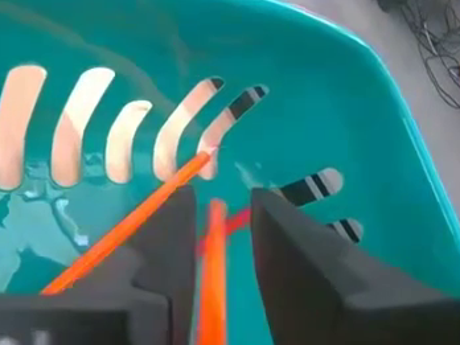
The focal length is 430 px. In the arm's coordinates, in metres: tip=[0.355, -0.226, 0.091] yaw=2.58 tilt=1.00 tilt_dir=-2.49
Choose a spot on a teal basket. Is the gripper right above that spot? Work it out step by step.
Teal basket: at (377, 159)
Where the gripper would land: (92, 292)
Offset right in the picture: about 0.111 m
Offset up in the picture: about 0.059 m
Picture right, in the arm's axes = (cos(yaw), sin(yaw)) = (cos(2.58), sin(2.58)) = (-0.846, 0.533)
Picture up, in the arm's axes = (-sin(yaw), cos(yaw)) = (-0.533, -0.846)
Move = offset right * picture right + offset up * picture up = 0.111 * (-0.846, 0.533) + 0.059 * (-0.533, -0.846) = (-0.125, 0.009) m
New position = tip + move = (0.355, -0.226) + (-0.125, 0.009) = (0.230, -0.217) m
Length of the move = sqrt((-0.125)^2 + 0.009^2) = 0.125 m
Lined up (within 0.02 m)? 0.125 >= 0.02, so no
